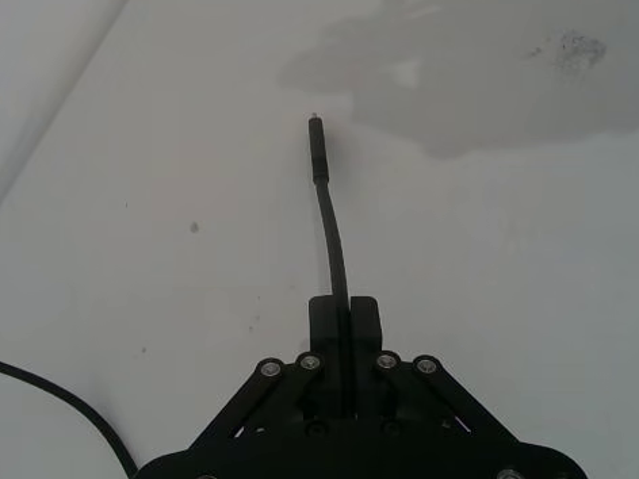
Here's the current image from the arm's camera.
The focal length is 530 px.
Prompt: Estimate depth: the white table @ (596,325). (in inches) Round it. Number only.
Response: 6

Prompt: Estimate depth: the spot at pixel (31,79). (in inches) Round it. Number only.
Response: 14

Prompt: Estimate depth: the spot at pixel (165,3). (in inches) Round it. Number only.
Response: 13

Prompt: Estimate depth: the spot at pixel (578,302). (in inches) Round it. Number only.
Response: 6

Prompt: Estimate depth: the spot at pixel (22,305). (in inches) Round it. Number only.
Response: 11

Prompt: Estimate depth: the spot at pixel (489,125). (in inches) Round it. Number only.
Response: 8

